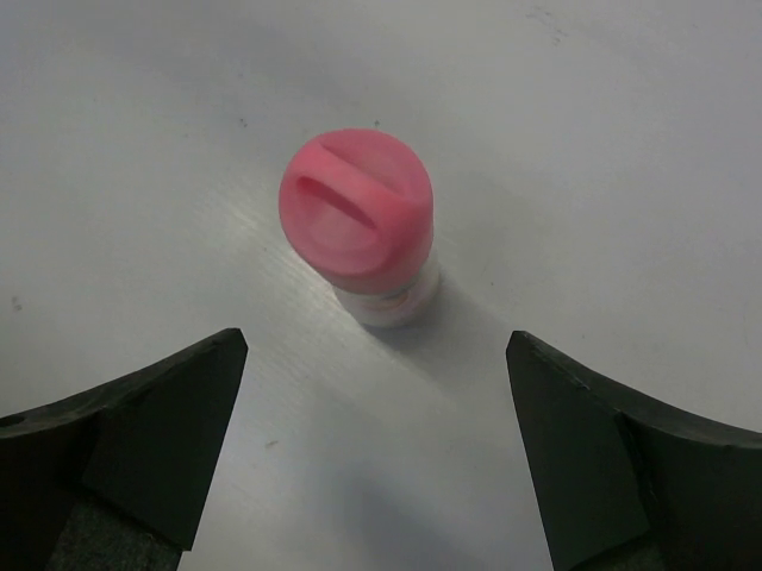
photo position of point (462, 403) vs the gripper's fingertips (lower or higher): lower
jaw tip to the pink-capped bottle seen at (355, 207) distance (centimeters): 5
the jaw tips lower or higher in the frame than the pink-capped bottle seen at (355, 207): lower
